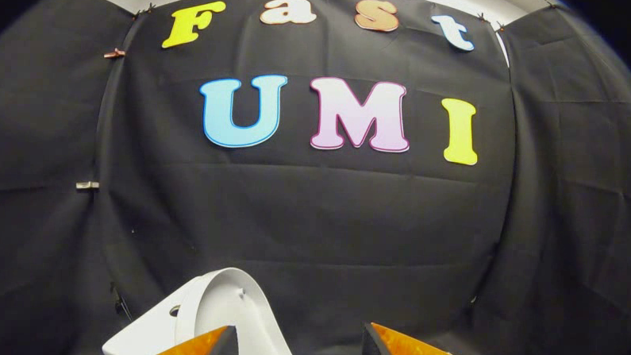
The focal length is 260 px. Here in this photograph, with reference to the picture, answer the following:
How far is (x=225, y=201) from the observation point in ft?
3.012

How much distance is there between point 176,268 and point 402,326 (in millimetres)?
1058

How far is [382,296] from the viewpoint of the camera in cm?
93.4

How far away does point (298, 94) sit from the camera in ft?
3.080

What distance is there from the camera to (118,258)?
0.877m

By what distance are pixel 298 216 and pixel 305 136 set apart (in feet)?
1.077

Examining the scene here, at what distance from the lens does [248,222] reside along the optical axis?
0.922 metres

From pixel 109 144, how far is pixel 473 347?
6.902 ft

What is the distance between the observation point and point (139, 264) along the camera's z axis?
0.913 metres

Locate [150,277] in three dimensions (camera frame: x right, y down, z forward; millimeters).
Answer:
(-759, 489, 927)

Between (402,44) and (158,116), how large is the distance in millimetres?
1091

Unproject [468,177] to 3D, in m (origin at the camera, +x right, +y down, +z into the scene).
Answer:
(0.627, -0.028, 0.942)

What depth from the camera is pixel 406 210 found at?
0.929 meters

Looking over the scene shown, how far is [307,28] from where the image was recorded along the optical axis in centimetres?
96.0

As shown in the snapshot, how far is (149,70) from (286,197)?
3.147 feet

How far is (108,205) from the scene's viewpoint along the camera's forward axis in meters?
0.883

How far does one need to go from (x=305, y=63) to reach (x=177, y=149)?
632mm

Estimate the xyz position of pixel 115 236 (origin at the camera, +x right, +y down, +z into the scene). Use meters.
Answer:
(-0.894, 0.253, 0.883)
